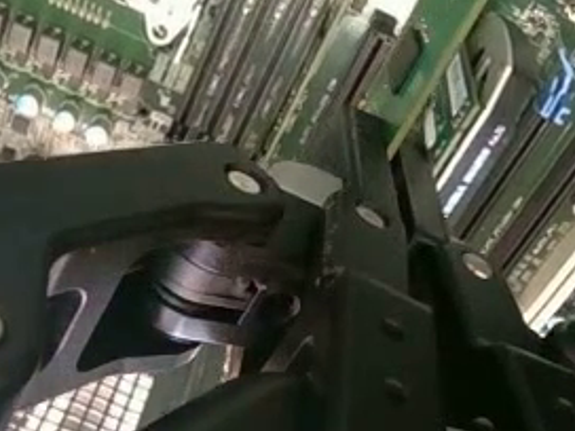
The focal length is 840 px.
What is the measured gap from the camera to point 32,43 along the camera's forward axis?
11.63 inches

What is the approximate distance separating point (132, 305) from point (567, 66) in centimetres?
19.3

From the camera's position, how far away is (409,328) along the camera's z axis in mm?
98

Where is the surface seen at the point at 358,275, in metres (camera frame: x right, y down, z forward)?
(0.009, 0.007, 0.104)

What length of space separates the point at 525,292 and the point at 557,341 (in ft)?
0.668

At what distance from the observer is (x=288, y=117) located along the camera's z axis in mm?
298

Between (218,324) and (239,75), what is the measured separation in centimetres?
18.5

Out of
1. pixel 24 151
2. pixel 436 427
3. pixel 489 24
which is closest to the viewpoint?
pixel 436 427

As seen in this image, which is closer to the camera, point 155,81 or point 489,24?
point 489,24

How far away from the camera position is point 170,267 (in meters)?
0.114

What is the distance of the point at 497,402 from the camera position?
0.100 meters

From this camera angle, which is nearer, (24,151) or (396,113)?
(396,113)

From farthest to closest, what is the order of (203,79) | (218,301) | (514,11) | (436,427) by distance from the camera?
(203,79) > (514,11) > (218,301) > (436,427)

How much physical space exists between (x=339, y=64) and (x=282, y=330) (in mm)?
180

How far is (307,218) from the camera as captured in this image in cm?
13.0

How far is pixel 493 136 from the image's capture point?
0.218 meters

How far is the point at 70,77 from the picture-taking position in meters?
0.300

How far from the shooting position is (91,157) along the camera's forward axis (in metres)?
0.107

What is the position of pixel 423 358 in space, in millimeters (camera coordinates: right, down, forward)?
(15, 16, 94)

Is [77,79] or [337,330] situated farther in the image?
[77,79]

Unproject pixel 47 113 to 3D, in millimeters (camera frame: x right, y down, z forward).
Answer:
(-88, -38, 310)

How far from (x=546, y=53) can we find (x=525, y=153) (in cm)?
3.4

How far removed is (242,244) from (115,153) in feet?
0.073
